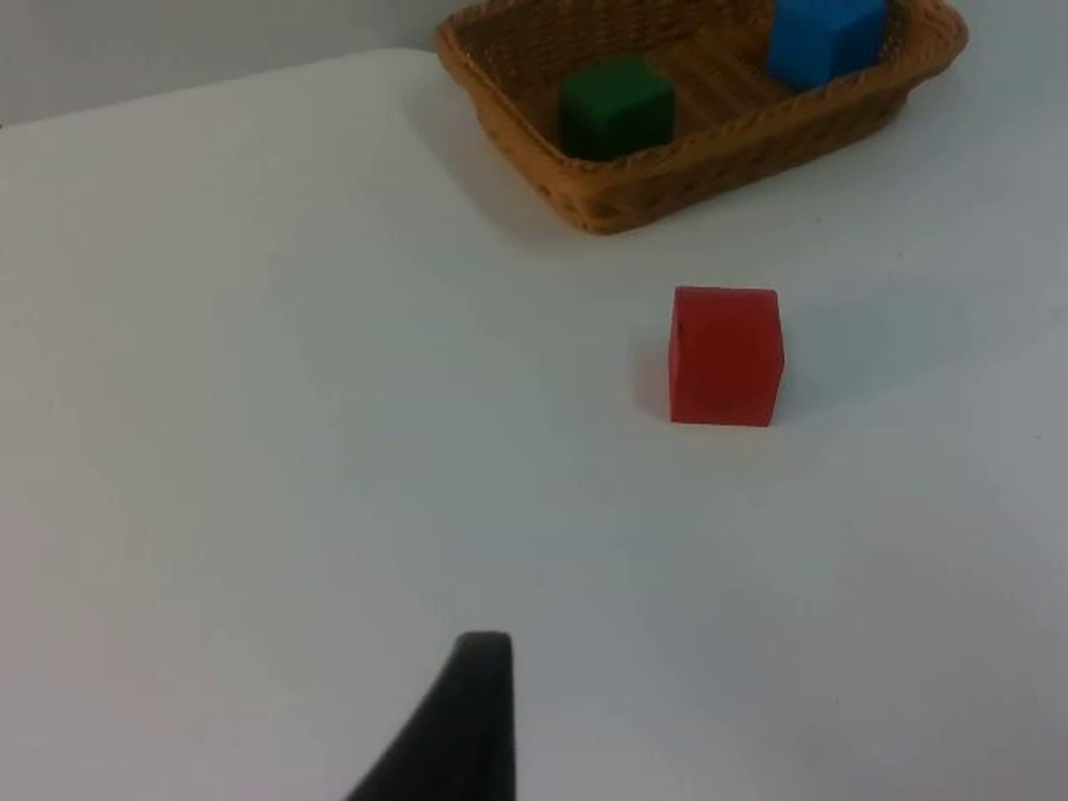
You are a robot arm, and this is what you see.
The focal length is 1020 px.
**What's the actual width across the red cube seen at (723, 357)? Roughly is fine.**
Roughly 52 mm

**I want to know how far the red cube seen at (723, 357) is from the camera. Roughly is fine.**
Roughly 473 mm

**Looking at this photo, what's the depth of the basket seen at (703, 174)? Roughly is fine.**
Roughly 590 mm

